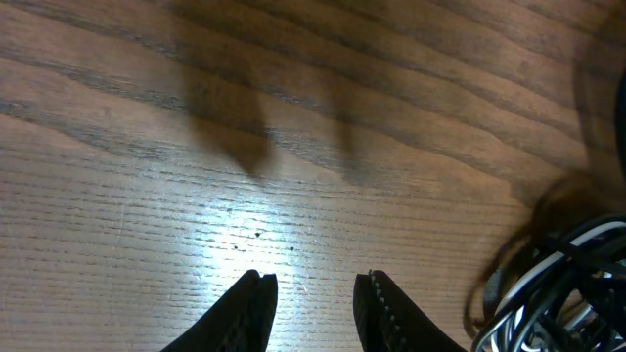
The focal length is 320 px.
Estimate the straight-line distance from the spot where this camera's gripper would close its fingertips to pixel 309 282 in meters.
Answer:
0.05

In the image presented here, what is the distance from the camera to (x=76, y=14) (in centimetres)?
9.0

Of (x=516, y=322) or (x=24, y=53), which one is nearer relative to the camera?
(x=24, y=53)

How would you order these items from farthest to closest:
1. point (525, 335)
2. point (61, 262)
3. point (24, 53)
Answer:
point (525, 335) → point (61, 262) → point (24, 53)

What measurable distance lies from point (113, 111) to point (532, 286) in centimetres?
18.2

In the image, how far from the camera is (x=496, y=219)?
0.15 metres

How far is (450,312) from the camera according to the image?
0.551 ft

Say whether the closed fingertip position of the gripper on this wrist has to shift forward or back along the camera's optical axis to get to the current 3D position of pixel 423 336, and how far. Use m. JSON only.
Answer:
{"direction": "back", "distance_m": 0.036}

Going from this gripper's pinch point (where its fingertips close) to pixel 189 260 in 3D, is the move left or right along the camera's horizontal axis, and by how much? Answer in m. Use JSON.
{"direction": "left", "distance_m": 0.050}

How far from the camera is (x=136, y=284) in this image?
12.6 cm

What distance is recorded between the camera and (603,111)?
13.8 centimetres

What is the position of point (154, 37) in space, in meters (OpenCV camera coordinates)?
(-0.049, -0.042, 0.096)

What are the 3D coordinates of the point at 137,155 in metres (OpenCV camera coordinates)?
(-0.061, -0.007, 0.108)

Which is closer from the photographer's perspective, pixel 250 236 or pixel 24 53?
pixel 24 53

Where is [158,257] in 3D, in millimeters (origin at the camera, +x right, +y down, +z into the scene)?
(-61, 32, 124)

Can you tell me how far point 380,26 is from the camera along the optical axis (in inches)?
4.21

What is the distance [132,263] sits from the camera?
12.3 centimetres

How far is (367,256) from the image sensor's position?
143mm

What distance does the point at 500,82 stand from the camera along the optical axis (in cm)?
12.3

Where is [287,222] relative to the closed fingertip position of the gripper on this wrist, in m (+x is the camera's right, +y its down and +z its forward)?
(-0.011, -0.015, 0.033)

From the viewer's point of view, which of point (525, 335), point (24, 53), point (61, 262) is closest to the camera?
point (24, 53)

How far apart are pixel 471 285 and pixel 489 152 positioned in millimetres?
73

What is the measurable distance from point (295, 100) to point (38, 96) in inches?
3.10

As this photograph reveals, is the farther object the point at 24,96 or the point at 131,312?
the point at 131,312

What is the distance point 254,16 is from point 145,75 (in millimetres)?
39

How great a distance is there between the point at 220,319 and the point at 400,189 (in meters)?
0.09

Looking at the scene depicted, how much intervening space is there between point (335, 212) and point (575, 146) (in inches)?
4.45
